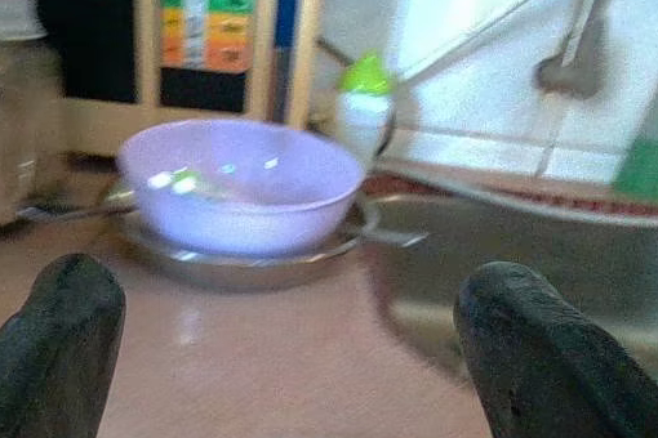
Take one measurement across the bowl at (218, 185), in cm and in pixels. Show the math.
Actual size ≈ 12.6 cm
Endpoints: (125, 180), (355, 194)
Size in pixels = √((355 − 125)² + (194 − 180)²) = 230 px
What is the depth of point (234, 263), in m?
0.273
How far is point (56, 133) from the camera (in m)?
0.355
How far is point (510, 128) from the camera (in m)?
0.562
